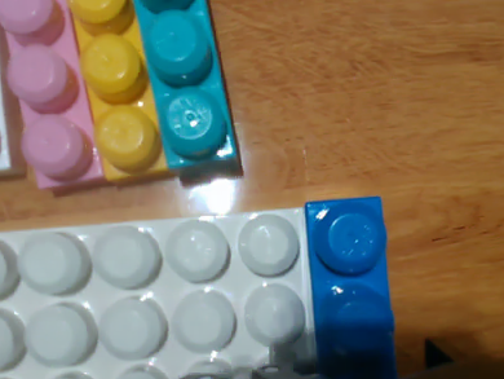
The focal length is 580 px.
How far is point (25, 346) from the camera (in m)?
0.262
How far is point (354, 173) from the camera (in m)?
0.295
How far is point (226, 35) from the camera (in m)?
0.296
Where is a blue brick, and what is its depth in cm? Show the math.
Pixel: (345, 221)
Opposite edges: (314, 300), (390, 294)
Apparent size = √((390 − 314)² + (300 − 294)²) = 76 px
Actual size ≈ 3.0 cm
Depth = focal length × actual size ÷ apparent size = 580 × 3.0 ÷ 76 = 22.9 cm
